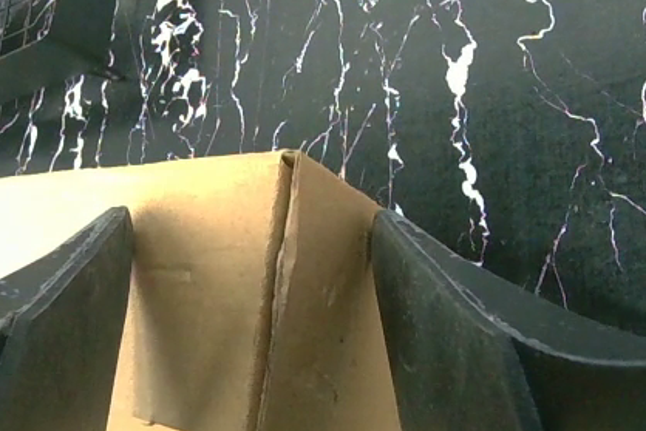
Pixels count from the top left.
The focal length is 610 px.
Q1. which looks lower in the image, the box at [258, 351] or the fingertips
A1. The box at [258, 351]

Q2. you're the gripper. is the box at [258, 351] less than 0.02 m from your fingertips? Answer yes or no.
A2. No

